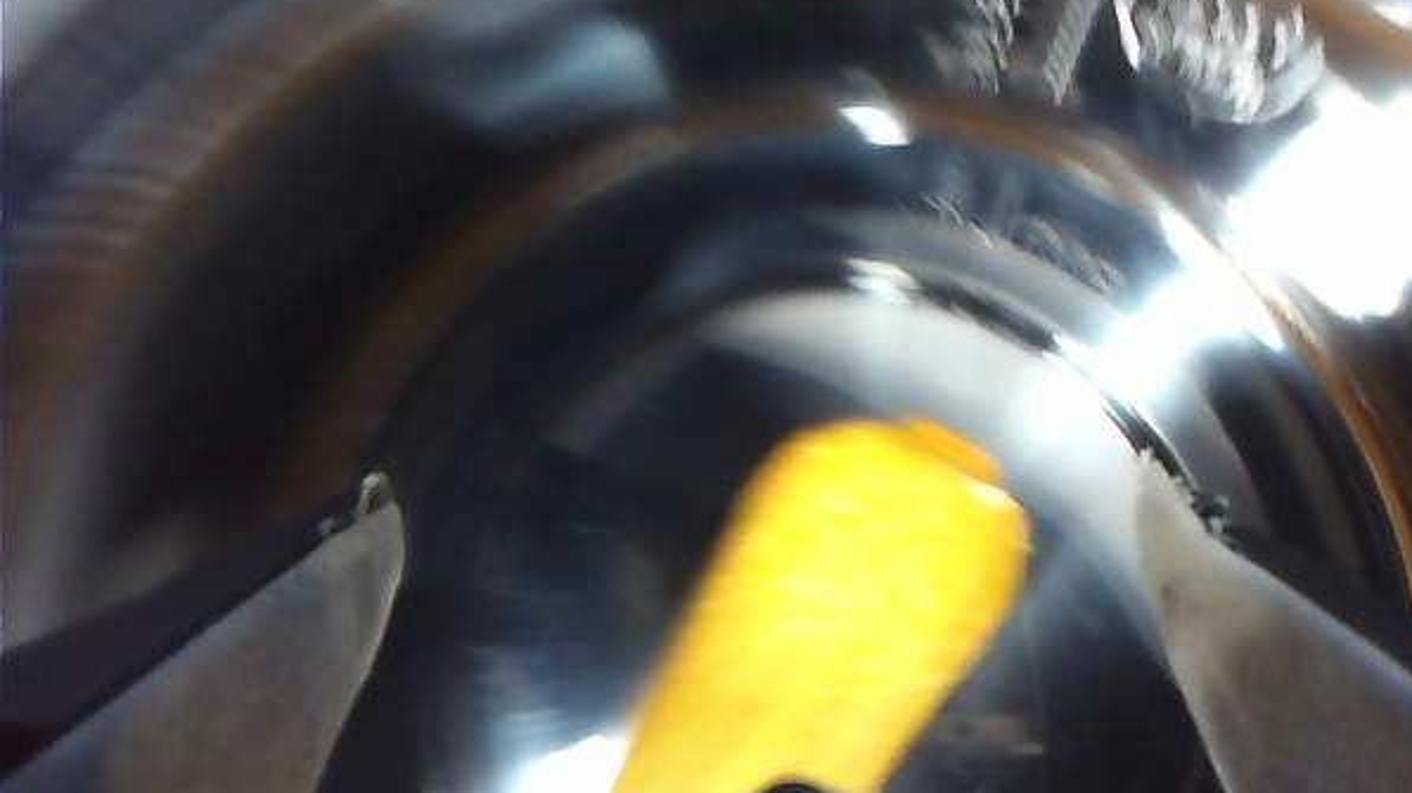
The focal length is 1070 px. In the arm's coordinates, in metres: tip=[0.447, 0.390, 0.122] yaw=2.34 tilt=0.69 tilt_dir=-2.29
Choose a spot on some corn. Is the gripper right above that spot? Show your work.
Corn: pixel (832, 635)
Where the gripper would land: (783, 525)
Error right in the picture: about 0.007 m
Error up in the picture: about -0.015 m
Picture right, in the arm's axes = (cos(yaw), sin(yaw)) = (cos(2.34), sin(2.34)) = (-0.696, 0.718)
Picture up, in the arm's axes = (-sin(yaw), cos(yaw)) = (-0.718, -0.696)
Move = error right * picture right + error up * picture up = 0.007 * (-0.696, 0.718) + (-0.015) * (-0.718, -0.696) = (0.006, 0.015) m
Goal = tip + move = (0.447, 0.390) + (0.006, 0.015) = (0.453, 0.405) m
Distance to move = sqrt(0.006^2 + 0.015^2) = 0.016 m
Lined up (within 0.02 m)? 0.016 < 0.02, so yes
